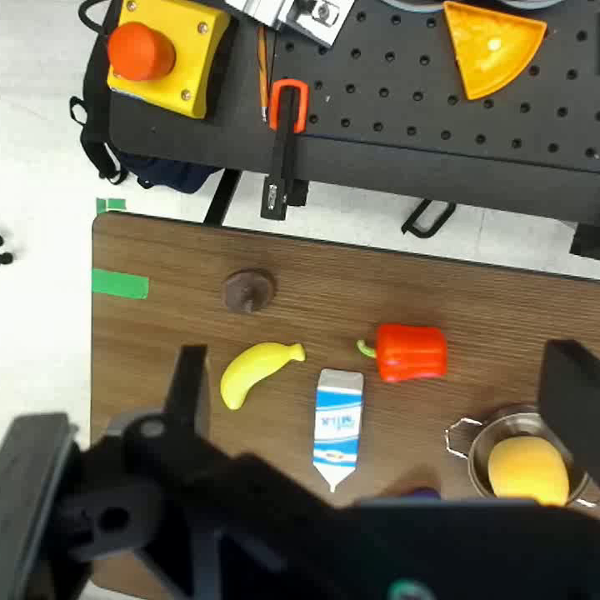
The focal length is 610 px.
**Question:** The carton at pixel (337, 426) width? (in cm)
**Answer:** Just about 4.2 centimeters.

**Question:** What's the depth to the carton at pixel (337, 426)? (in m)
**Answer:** I'd say 0.545 meters.

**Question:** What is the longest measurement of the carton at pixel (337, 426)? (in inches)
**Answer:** Estimated 4.4 inches.

